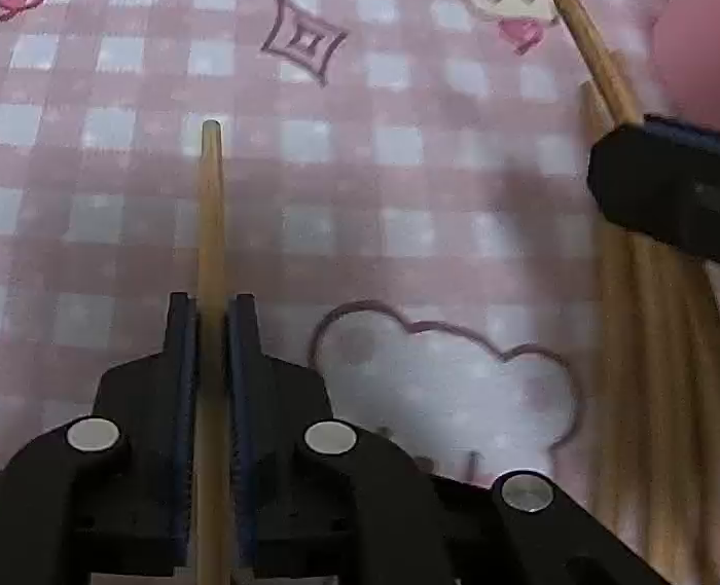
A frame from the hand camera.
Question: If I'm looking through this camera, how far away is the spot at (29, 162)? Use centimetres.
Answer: approximately 13.1 centimetres

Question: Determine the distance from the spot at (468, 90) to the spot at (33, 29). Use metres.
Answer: approximately 0.122 metres

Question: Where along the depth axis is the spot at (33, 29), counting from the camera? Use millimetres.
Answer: approximately 143 millimetres

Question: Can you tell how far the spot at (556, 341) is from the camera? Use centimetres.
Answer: approximately 15.0 centimetres

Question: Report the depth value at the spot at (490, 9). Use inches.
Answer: approximately 7.3 inches

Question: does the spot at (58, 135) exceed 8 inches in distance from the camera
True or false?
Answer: false

